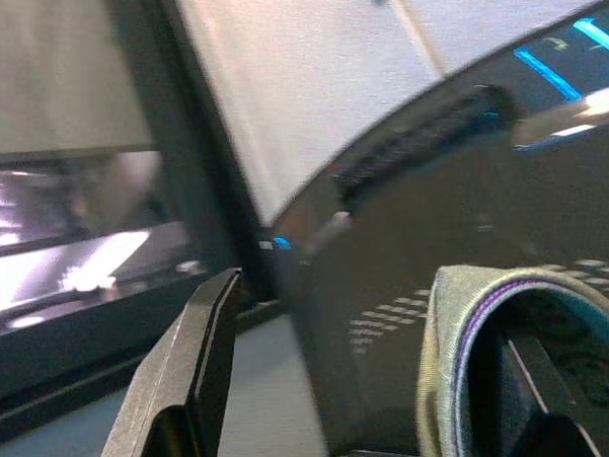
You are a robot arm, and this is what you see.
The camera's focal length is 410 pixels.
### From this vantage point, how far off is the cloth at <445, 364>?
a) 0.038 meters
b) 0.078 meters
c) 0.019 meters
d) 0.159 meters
b

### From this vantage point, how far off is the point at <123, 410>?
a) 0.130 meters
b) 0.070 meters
b

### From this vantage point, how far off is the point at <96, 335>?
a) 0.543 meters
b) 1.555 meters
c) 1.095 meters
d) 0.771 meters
a

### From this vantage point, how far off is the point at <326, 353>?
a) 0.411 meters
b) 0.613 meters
a

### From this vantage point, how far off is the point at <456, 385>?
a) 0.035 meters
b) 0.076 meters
b

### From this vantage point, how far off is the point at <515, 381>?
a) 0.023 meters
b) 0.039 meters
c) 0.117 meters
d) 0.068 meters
d

